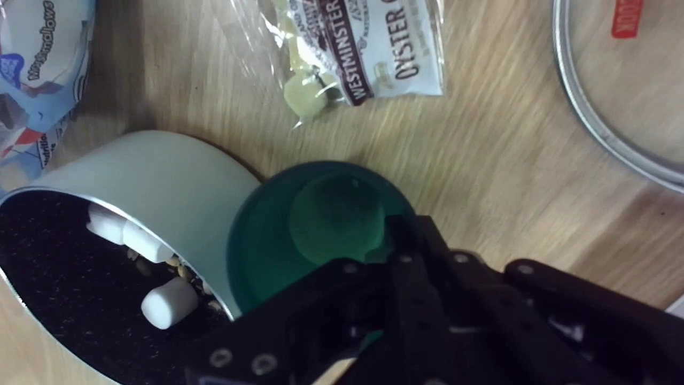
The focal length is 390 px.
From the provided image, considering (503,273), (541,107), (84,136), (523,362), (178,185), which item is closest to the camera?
(523,362)

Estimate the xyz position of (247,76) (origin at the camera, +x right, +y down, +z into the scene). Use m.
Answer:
(-0.052, -0.065, 0.217)

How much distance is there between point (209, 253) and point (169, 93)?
0.385ft

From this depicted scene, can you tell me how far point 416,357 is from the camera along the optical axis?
76 mm

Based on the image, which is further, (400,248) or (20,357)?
(20,357)

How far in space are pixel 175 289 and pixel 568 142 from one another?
27.2cm

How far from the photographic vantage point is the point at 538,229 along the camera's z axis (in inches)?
8.24

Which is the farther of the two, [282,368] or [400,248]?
[400,248]

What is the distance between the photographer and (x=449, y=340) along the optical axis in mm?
82

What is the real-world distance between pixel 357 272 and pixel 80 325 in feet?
0.80

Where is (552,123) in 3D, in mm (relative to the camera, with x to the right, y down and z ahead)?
(96, -33, 180)

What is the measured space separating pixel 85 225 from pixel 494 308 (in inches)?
10.59

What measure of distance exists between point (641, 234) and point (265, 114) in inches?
8.07

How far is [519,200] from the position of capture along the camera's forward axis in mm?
204

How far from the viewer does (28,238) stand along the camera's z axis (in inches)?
9.04

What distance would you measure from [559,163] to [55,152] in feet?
1.12

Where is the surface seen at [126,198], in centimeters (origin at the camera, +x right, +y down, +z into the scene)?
(-10.3, 0.2, 18.8)

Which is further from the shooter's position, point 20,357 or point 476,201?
point 20,357

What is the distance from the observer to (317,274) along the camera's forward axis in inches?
4.62

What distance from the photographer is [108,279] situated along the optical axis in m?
0.29

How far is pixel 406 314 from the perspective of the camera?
3.63 inches

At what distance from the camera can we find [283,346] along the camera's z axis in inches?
3.50

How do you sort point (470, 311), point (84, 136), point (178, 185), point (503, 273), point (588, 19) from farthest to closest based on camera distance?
point (84, 136), point (178, 185), point (588, 19), point (503, 273), point (470, 311)
